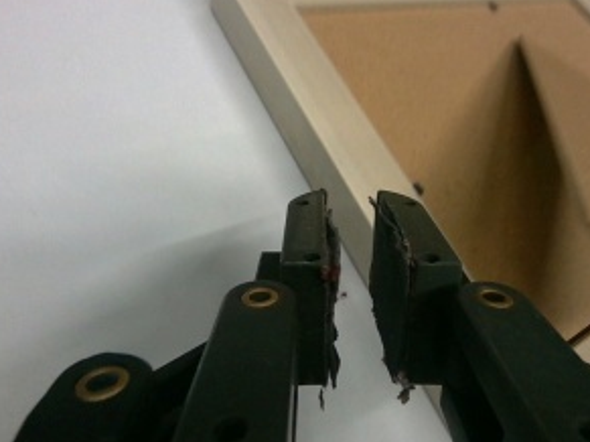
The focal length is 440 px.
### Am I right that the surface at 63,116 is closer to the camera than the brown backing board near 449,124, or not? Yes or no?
yes

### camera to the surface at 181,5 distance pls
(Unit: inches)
7.3 inches

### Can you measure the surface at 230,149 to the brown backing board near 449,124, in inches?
3.6 inches

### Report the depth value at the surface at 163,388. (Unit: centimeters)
6.5 centimeters

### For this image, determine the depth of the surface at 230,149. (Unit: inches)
6.1 inches

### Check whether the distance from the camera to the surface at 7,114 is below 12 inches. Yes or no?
yes

